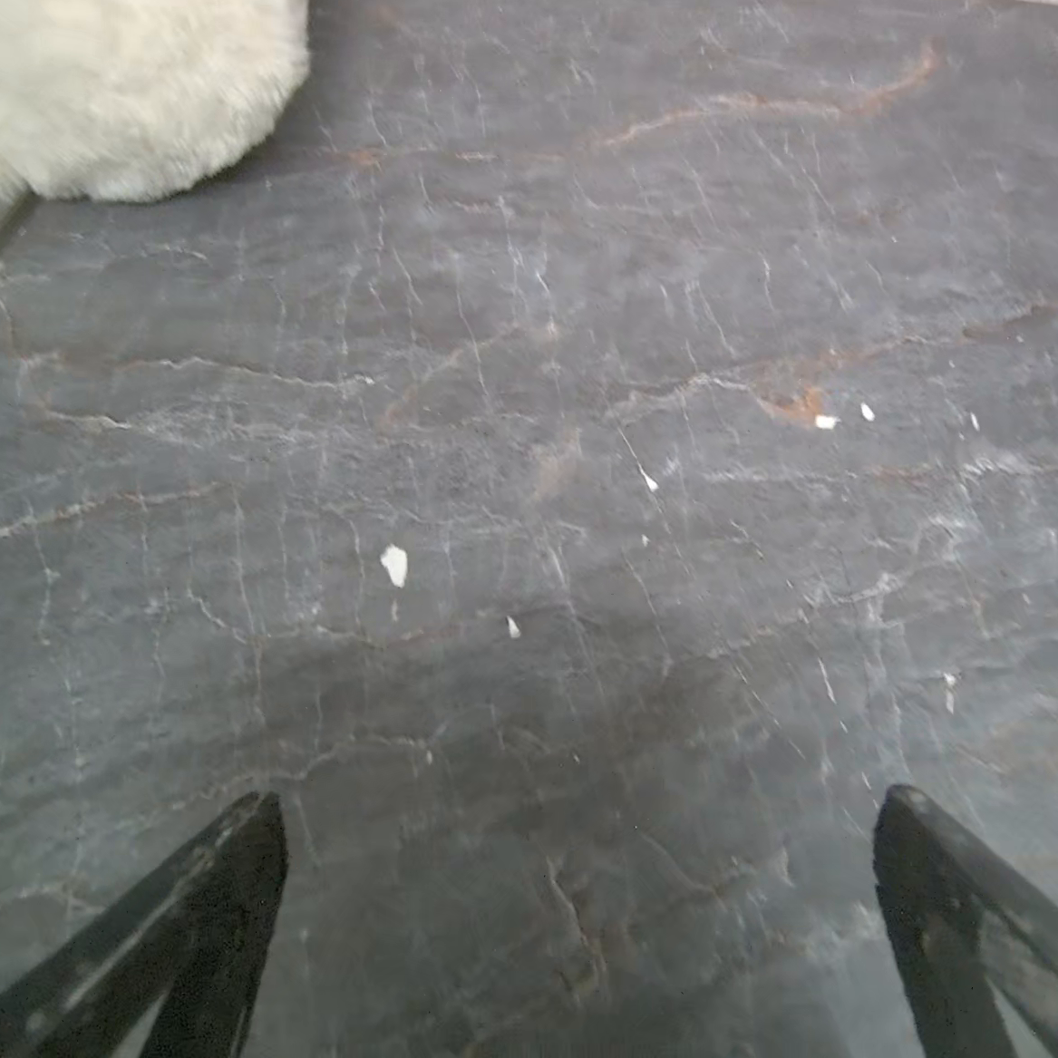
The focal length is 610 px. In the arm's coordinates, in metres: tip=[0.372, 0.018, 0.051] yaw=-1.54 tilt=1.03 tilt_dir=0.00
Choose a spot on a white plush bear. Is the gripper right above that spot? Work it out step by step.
White plush bear: at (84, 83)
Spot straight below the gripper: (565, 851)
Offset right in the image ≈ -0.133 m
Offset up in the image ≈ 0.166 m
Image right, in the arm's axes = (cos(yaw), sin(yaw)) = (cos(-1.54), sin(-1.54)) = (0.031, -1.000)
Image up, in the arm's axes = (-sin(yaw), cos(yaw)) = (1.000, 0.031)
Move = offset right * image right + offset up * image up = -0.133 * (0.031, -1.000) + 0.166 * (1.000, 0.031) = (0.162, 0.138) m
New position = tip + move = (0.372, 0.018) + (0.162, 0.138) = (0.534, 0.156) m
Length of the move = sqrt(0.162^2 + 0.138^2) = 0.213 m
Lined up (within 0.02 m)? 0.213 >= 0.02, so no
